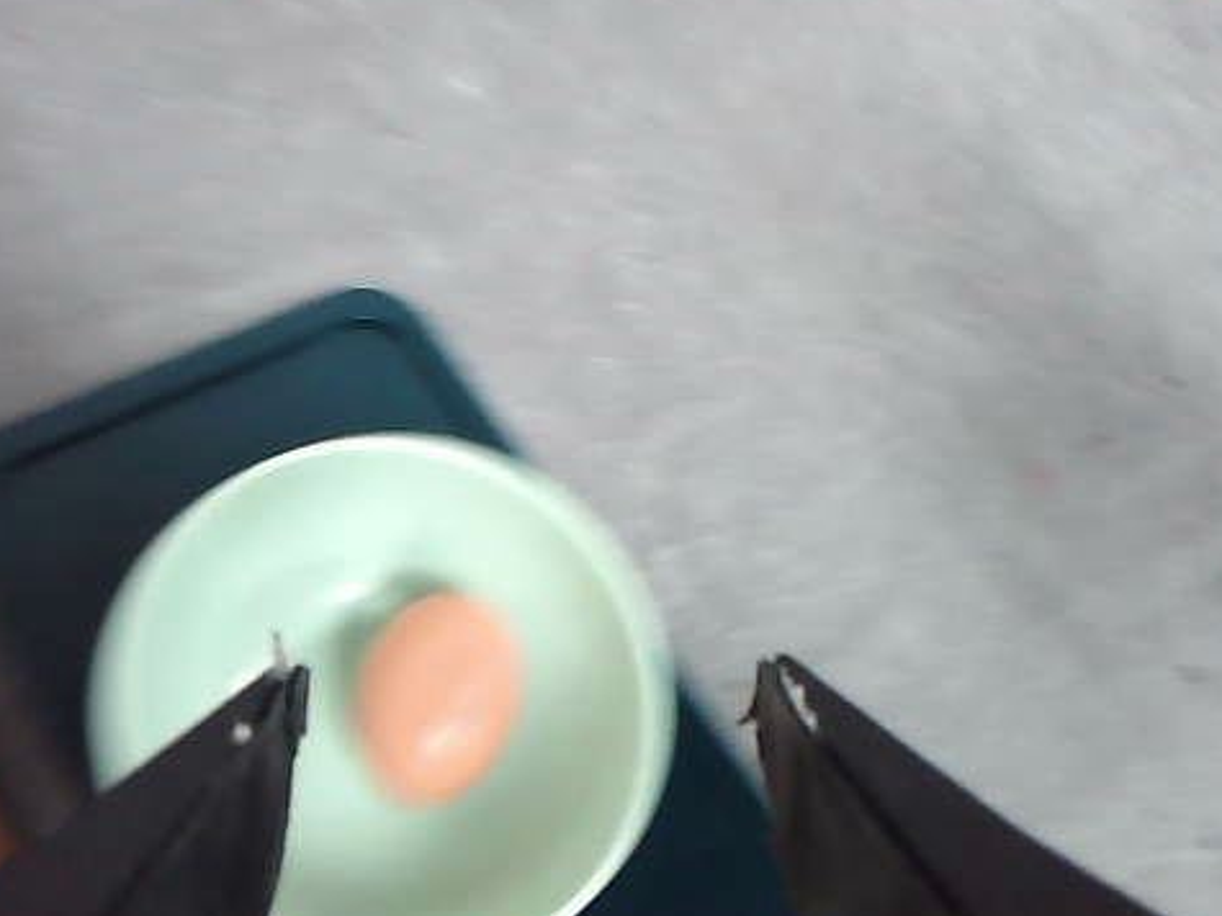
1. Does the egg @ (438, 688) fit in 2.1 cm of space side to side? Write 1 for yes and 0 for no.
0
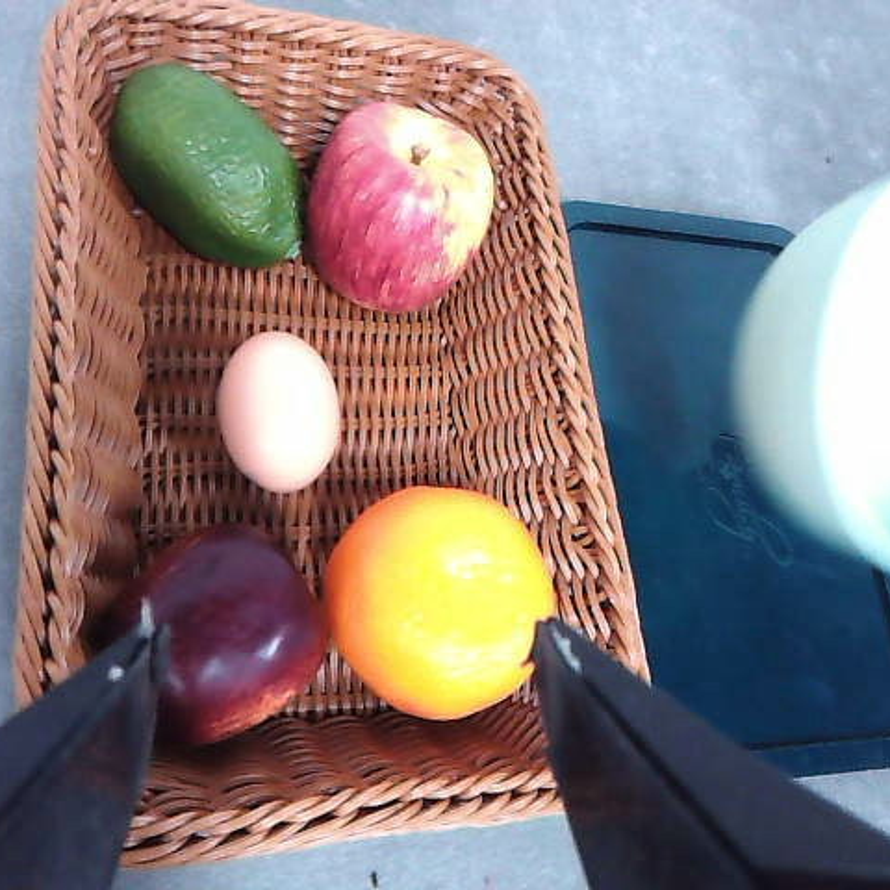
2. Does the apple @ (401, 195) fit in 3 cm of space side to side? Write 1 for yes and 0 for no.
0
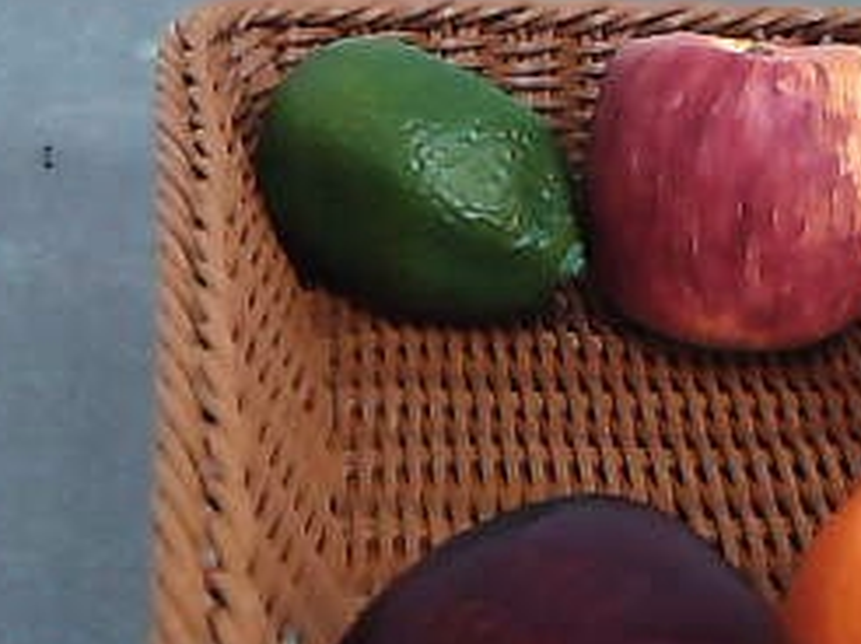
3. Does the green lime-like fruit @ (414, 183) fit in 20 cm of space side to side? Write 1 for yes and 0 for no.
1
